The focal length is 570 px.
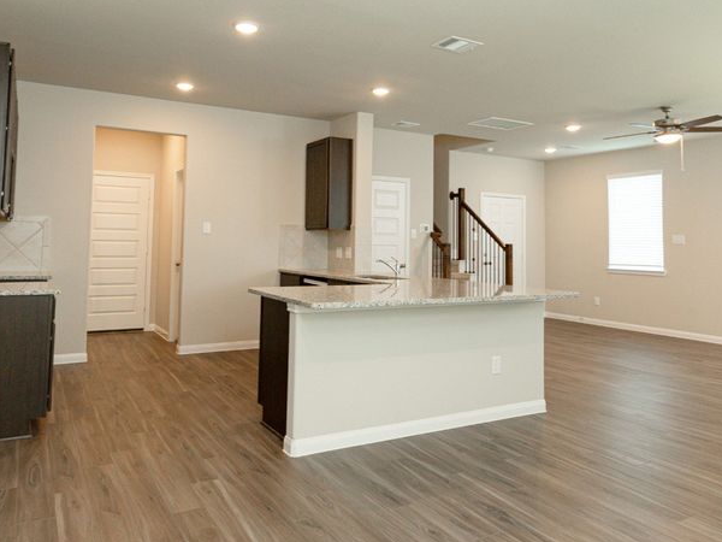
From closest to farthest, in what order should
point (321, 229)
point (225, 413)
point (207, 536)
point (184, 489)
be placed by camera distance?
point (207, 536) < point (184, 489) < point (225, 413) < point (321, 229)

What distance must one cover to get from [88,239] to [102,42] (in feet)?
6.58

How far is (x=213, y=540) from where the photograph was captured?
217 cm

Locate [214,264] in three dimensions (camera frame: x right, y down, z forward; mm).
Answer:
(-1600, -69, 6160)

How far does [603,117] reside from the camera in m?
6.56

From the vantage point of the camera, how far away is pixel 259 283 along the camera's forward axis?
21.0 ft

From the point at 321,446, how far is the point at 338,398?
0.28 m

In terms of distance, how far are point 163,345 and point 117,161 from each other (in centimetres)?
266

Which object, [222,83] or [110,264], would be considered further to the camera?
[110,264]

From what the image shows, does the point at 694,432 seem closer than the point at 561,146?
Yes

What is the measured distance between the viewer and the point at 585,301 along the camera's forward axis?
9308 millimetres

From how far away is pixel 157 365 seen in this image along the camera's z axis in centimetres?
541

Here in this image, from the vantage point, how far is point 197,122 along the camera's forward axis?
6043mm

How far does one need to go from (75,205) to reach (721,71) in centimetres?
588

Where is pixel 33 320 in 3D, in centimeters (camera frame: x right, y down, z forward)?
(-189, 29, 323)

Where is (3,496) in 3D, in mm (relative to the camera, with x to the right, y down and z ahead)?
(-1592, 1002, 2474)

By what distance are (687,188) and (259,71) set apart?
6.14 m

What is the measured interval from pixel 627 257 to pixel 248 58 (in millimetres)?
6594

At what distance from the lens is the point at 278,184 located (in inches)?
256

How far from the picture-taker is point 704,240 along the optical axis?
768 centimetres

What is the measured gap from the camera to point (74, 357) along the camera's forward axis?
540cm

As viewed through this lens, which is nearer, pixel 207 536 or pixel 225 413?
pixel 207 536

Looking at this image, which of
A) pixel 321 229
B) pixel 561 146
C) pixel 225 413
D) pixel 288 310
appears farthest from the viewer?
pixel 561 146
